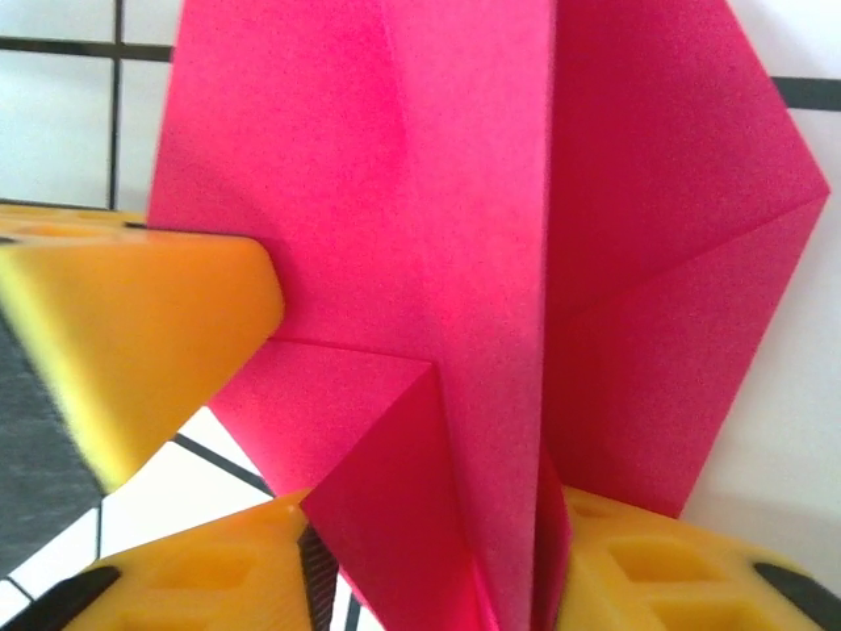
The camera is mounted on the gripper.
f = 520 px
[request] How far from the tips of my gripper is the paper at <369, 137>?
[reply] The distance from the fingertips to the paper at <369, 137> is 6.4 centimeters.
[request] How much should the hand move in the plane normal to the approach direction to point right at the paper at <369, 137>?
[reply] In gripper coordinates, pointing the fingers straight at the paper at <369, 137> calls for a shift of 1.0 centimeters to the left and 6.2 centimeters up.
